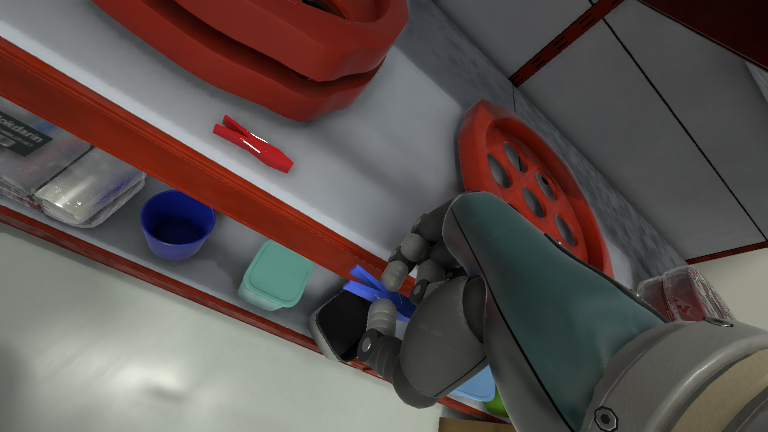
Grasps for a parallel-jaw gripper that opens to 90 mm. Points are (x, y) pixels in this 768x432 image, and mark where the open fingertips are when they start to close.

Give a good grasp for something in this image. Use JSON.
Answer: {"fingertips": [[243, 164], [267, 135]]}

